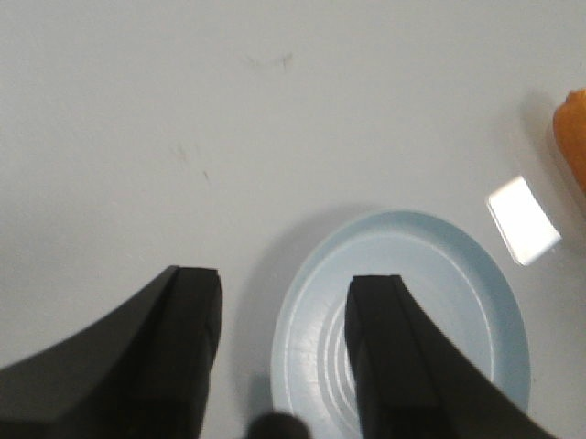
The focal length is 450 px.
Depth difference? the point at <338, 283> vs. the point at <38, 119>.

around 4.8 cm

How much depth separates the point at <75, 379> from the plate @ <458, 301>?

around 24.9 cm

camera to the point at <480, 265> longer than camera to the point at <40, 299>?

yep

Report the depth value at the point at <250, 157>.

around 27.5 cm

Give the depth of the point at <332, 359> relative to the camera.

around 27.4 cm

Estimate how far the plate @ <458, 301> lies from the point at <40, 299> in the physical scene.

around 25.8 cm

